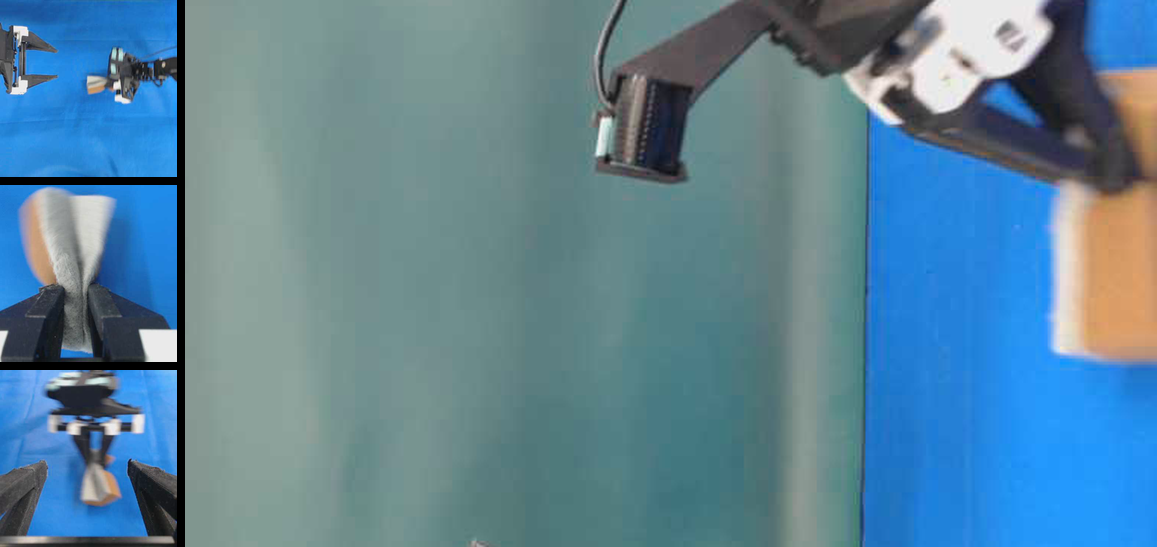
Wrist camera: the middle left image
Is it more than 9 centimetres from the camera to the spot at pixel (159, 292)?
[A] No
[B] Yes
B
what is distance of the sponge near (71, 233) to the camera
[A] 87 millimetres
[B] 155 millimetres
B
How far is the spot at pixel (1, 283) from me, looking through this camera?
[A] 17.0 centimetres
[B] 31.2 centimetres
A
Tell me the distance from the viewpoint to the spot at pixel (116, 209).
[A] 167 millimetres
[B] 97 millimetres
A
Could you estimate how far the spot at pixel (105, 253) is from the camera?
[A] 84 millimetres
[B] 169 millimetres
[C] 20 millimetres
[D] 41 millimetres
B
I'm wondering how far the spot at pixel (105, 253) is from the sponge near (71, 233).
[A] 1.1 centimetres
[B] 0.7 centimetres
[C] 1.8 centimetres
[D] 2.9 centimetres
D
